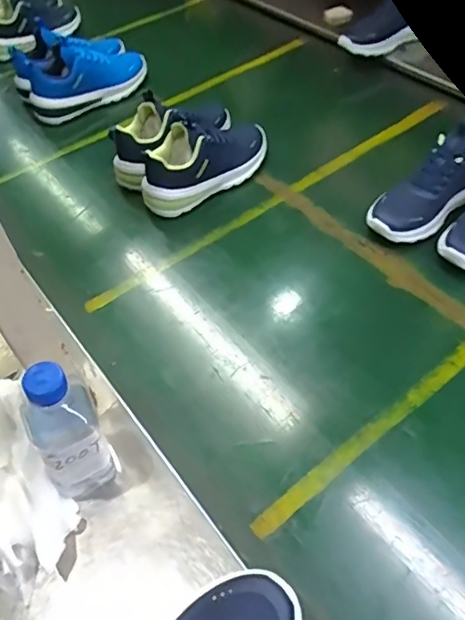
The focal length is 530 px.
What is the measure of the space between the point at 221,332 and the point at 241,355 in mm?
43

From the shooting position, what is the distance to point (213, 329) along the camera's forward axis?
25.84 inches

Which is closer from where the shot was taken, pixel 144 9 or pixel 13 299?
pixel 13 299

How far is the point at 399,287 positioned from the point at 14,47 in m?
0.819

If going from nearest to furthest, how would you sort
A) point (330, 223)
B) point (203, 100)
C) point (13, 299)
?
point (13, 299) → point (330, 223) → point (203, 100)

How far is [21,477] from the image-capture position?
512 millimetres

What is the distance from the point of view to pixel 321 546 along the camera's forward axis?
0.496 m

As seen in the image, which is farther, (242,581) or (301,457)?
(301,457)

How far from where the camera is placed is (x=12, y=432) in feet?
1.714

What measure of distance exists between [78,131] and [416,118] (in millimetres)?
574

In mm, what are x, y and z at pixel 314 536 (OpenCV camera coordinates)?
(76, 210, 501)

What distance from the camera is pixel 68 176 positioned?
2.793ft

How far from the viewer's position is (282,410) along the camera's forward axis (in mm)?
583

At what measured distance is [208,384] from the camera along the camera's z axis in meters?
0.605

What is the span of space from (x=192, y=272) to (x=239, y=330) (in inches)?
4.52

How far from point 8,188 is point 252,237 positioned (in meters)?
0.406

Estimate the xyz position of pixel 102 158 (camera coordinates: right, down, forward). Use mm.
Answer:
(-213, -248, 855)

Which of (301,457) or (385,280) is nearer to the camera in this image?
(301,457)

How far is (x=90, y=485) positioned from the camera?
0.505 m

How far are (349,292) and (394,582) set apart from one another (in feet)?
1.066

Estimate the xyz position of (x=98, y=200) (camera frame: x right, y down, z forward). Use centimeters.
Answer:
(-20.7, -16.8, 80.7)

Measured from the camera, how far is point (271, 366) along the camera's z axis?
620 mm

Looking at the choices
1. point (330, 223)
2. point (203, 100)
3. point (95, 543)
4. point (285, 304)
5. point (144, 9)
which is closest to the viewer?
point (95, 543)
